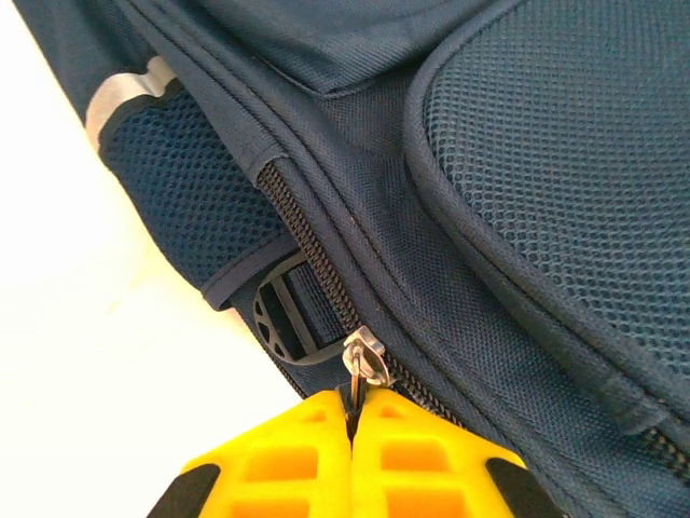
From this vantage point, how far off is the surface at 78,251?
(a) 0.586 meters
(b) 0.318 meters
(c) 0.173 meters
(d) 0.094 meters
(c) 0.173 meters
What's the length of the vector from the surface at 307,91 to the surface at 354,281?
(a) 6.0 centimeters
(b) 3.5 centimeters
(a) 6.0 centimeters
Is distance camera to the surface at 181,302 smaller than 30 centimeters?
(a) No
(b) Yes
(b) Yes
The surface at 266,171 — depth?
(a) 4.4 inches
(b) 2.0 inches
(a) 4.4 inches
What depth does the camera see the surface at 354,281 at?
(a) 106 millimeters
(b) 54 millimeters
(a) 106 millimeters
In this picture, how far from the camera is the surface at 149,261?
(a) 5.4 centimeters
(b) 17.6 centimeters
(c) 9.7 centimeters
(b) 17.6 centimeters
